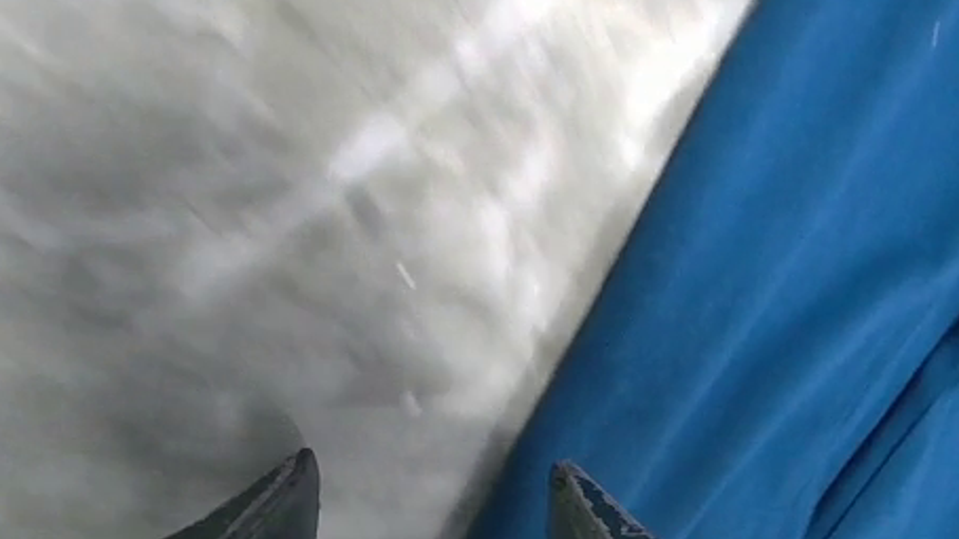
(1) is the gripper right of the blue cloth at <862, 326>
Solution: no
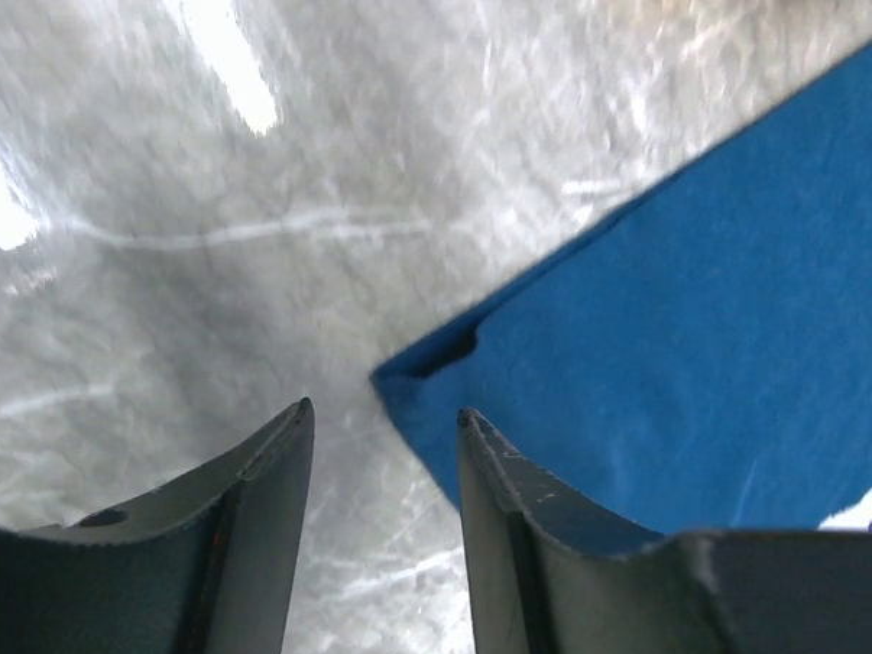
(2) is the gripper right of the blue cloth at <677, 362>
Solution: no
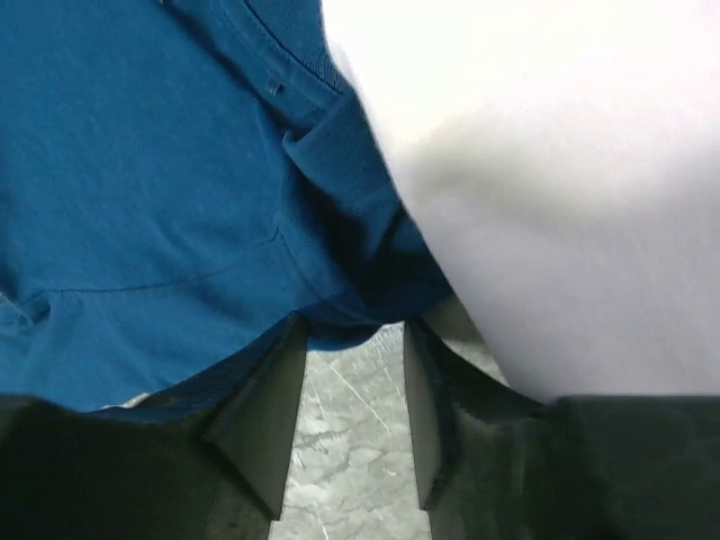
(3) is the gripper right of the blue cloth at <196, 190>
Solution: yes
